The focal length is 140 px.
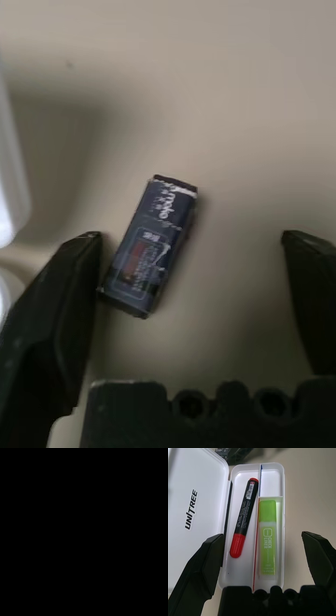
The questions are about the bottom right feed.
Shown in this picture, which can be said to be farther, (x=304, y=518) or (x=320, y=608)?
(x=304, y=518)

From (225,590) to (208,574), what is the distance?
0.085ft

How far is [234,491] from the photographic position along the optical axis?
0.228 metres

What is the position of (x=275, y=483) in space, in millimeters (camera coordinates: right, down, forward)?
(37, -79, 223)

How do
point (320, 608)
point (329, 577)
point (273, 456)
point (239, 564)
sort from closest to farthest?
point (320, 608) → point (329, 577) → point (239, 564) → point (273, 456)

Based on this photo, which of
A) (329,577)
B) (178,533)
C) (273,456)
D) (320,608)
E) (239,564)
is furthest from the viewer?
(273,456)

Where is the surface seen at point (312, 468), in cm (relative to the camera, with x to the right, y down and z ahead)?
(9.7, -10.4, 22.3)

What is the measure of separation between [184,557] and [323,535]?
18.2 centimetres

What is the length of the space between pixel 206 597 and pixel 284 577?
118 millimetres

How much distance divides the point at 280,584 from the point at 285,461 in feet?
0.646

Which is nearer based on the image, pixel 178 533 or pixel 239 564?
pixel 178 533

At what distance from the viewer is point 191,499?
6.95 inches

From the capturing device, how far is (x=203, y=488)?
0.193m

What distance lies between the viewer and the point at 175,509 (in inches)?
6.30

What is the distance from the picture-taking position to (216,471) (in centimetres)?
21.4

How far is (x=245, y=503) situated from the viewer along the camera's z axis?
206 millimetres

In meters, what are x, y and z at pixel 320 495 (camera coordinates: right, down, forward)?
(0.104, -0.055, 0.207)

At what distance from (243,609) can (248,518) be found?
0.506 ft

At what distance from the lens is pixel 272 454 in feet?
0.798

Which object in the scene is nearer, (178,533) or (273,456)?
(178,533)

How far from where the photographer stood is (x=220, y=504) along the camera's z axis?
0.696ft

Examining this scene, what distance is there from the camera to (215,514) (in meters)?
0.203

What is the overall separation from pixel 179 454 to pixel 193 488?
0.138 ft
